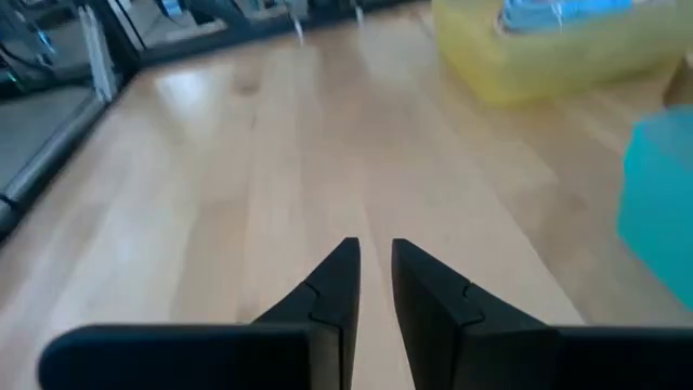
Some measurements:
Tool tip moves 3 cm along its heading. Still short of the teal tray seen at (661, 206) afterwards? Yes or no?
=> yes
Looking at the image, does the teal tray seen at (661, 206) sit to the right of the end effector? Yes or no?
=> yes
